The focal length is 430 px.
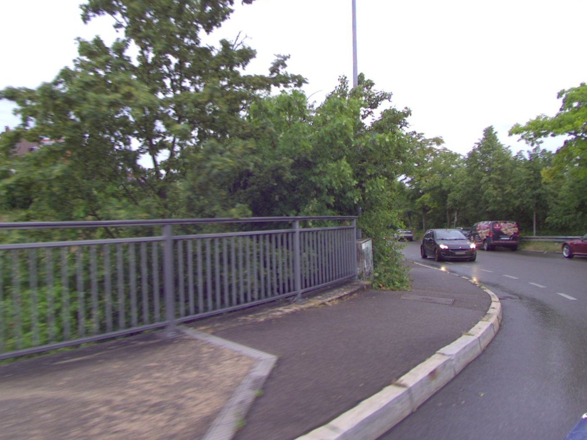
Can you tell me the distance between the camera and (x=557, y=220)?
1300 inches

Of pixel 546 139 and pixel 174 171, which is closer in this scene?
pixel 174 171

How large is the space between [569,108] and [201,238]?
22.0 meters

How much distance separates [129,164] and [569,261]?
706 inches

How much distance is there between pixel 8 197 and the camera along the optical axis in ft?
16.9

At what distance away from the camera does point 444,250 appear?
66.1ft

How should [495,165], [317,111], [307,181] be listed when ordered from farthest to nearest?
[495,165] > [317,111] > [307,181]

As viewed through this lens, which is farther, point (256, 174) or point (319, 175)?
point (319, 175)

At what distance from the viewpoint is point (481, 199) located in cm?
3743

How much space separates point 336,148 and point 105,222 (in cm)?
699

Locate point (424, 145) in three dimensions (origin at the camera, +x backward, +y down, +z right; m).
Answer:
(-53.64, -8.72, 15.62)

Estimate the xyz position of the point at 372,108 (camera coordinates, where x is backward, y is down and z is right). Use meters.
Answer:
(-10.29, -2.51, 1.84)

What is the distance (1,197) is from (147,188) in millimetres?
2317

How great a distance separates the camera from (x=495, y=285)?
37.4 feet

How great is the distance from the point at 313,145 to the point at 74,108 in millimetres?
4057

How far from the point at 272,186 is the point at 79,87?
13.3 ft

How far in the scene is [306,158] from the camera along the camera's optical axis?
27.2 feet

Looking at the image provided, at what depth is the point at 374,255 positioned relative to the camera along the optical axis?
30.8 feet

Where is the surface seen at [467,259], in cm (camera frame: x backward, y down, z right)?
(-1991, 163, 754)

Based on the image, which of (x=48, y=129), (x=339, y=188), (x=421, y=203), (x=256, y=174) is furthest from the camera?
(x=421, y=203)

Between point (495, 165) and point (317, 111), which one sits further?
point (495, 165)

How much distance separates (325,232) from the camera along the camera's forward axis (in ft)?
25.9

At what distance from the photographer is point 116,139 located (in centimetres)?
640
